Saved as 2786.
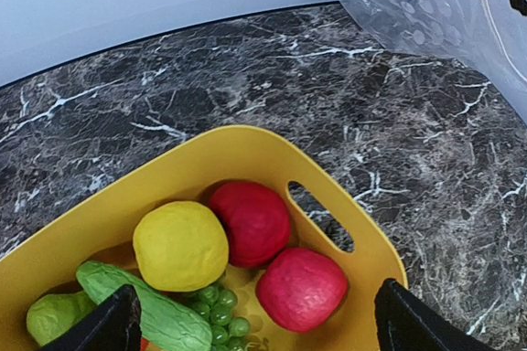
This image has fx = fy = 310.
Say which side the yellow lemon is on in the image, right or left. left
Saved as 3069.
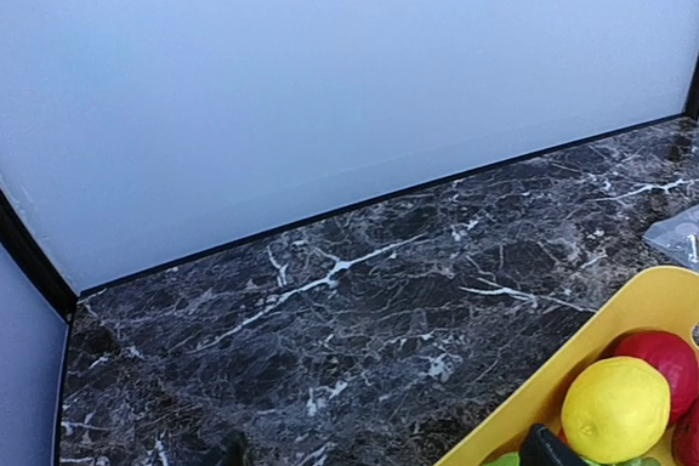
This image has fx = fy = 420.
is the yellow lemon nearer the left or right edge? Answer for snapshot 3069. right
